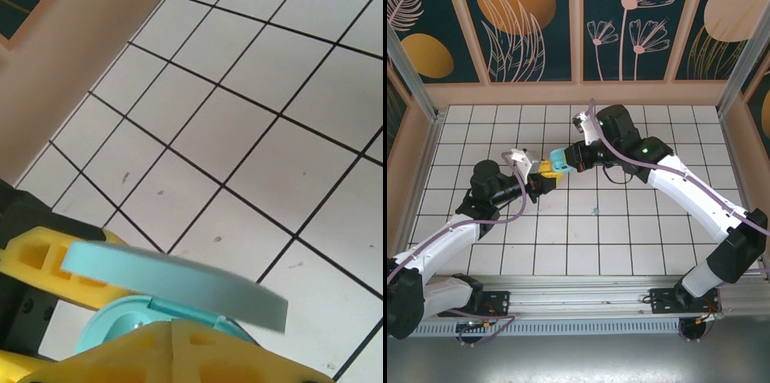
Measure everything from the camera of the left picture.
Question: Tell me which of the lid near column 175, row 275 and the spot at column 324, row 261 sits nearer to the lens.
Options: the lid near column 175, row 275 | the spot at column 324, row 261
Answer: the lid near column 175, row 275

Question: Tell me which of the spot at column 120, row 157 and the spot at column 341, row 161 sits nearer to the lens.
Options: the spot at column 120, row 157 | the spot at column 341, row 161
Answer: the spot at column 341, row 161

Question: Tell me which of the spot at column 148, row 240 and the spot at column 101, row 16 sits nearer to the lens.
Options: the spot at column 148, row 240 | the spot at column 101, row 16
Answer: the spot at column 148, row 240

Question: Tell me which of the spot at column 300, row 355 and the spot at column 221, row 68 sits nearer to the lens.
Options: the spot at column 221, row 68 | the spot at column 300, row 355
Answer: the spot at column 300, row 355

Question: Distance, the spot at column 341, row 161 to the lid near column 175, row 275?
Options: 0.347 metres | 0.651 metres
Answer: 0.347 metres

